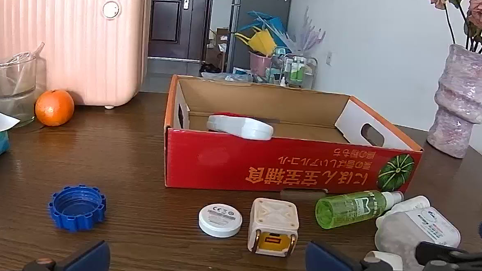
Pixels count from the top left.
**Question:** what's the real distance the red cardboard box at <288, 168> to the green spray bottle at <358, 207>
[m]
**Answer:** About 0.088 m.

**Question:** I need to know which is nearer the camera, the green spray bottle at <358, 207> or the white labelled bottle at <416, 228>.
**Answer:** The white labelled bottle, I think.

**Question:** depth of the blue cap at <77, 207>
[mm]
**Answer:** Roughly 275 mm from the viewpoint.

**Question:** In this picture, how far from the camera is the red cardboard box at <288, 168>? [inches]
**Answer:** Depth: 12.9 in.

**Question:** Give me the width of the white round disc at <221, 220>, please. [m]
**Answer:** Best guess: 0.041 m.

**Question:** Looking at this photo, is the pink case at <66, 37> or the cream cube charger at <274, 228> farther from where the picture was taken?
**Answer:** Farther: the pink case

